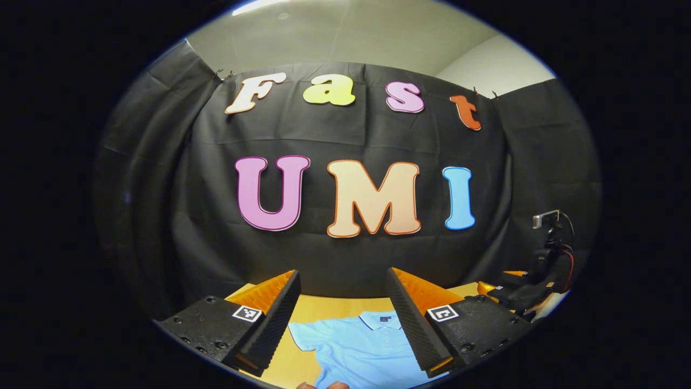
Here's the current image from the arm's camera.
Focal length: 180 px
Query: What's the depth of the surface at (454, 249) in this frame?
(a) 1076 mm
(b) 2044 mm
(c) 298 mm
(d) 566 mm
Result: d
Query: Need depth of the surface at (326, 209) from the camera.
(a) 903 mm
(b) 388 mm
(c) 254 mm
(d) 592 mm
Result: d
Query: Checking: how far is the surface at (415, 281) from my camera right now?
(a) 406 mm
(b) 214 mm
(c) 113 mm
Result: c
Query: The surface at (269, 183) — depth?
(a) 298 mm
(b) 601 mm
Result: b
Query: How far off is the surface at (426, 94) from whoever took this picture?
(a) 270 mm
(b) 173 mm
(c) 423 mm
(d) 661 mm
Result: d
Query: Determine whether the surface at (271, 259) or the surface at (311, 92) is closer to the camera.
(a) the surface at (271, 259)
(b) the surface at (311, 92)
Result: a
